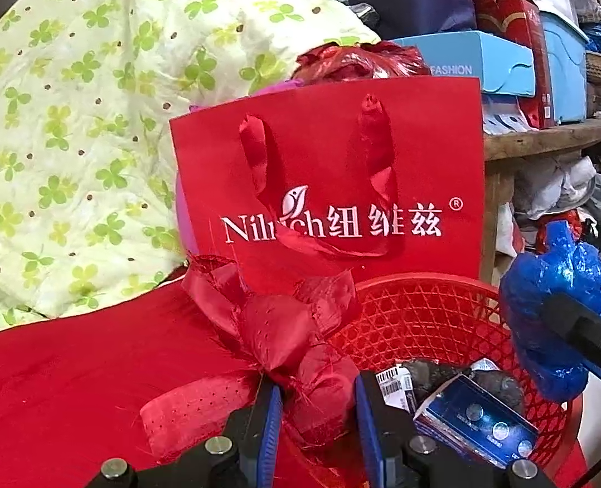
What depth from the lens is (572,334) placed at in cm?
10.7

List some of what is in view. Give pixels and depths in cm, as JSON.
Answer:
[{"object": "red cloth", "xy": [64, 413], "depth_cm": 42.2}, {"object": "red basket", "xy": [432, 312], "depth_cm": 32.6}, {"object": "red paper bag", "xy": [332, 179], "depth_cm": 35.5}, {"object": "crumpled red ribbon bow", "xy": [299, 335], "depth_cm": 10.5}, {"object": "green flowery quilt", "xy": [81, 106], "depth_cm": 82.0}, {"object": "blue box", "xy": [477, 421], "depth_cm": 17.8}]

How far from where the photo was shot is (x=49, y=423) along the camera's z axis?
40.1 centimetres

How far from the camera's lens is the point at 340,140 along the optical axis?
0.333 m

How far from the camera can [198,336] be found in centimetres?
54.7

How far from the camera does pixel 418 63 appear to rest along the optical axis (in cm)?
43.8

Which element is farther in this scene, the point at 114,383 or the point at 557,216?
the point at 557,216

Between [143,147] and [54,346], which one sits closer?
[54,346]

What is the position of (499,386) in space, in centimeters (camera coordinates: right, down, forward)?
(16.0, 11.0, 22.1)

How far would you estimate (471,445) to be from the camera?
16.8 cm

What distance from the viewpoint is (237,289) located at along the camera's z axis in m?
0.122

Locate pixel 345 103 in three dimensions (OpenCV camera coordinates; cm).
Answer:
(4.3, -14.0, 31.5)

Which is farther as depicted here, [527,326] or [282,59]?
[282,59]

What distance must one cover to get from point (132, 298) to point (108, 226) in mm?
238

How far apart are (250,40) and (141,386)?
662mm

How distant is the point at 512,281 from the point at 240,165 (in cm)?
30.7

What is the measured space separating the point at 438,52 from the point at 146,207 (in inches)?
33.35

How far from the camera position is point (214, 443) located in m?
0.073
